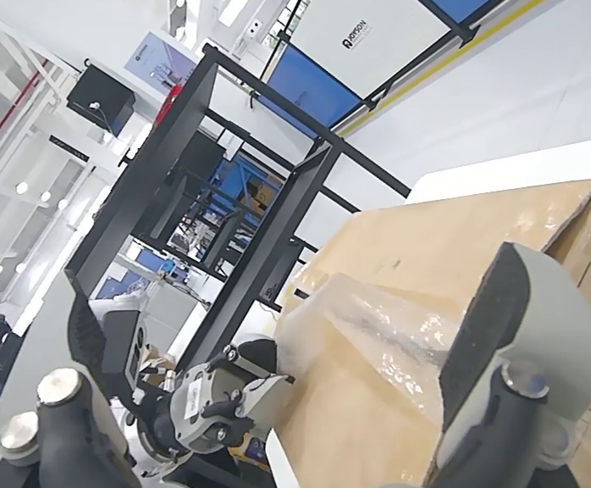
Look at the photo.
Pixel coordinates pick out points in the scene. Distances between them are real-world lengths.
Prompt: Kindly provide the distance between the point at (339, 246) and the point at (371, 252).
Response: My estimate is 9.1 cm.

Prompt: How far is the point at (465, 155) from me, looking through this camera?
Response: Maybe 190.7 cm.

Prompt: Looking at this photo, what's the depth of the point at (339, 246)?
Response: 46.2 cm from the camera.

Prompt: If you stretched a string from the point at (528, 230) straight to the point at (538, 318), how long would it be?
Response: Close to 16.1 cm.

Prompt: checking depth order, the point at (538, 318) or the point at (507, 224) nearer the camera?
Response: The point at (538, 318) is closer to the camera.

